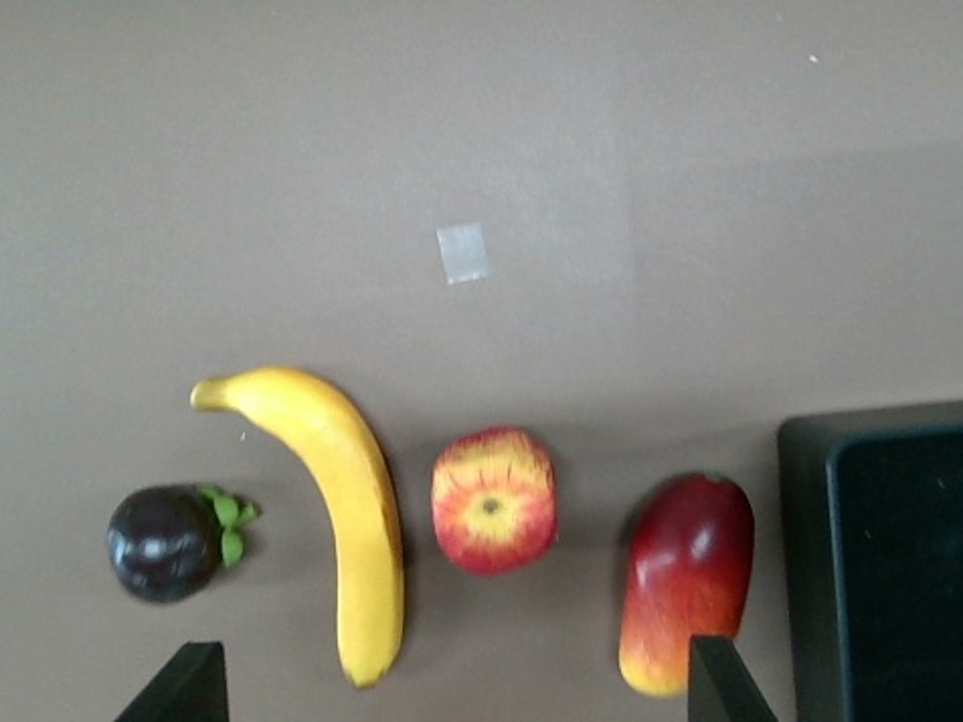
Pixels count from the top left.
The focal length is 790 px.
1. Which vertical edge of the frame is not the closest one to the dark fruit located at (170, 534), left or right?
right
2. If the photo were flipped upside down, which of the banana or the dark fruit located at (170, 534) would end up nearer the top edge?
the dark fruit
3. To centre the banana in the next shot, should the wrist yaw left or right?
left
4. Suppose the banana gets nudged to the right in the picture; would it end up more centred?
yes
